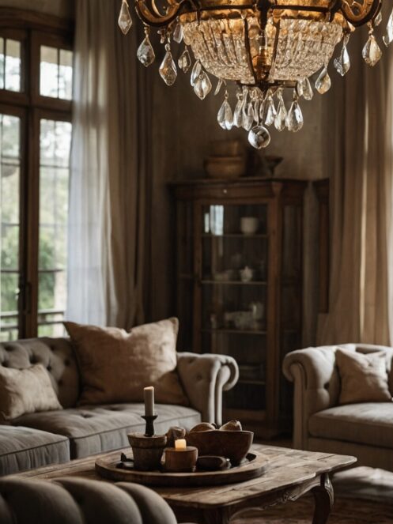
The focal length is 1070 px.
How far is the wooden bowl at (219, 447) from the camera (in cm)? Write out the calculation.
Edge pixels: (186, 440), (252, 443)
Actual size ~ 28.5 cm
Apparent size = sqrt((252 - 186)**2 + (443 - 440)**2) = 66 px
Distance from the camera = focal length * actual size / apparent size = 1070 * 28.5 / 66 = 462.0 cm
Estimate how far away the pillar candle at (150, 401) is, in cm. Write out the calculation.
Edge pixels: (148, 386), (150, 416)
Actual size ~ 13.1 cm
Apparent size = sqrt((150 - 148)**2 + (416 - 386)**2) = 30 px
Distance from the camera = focal length * actual size / apparent size = 1070 * 13.1 / 30 = 467.2 cm
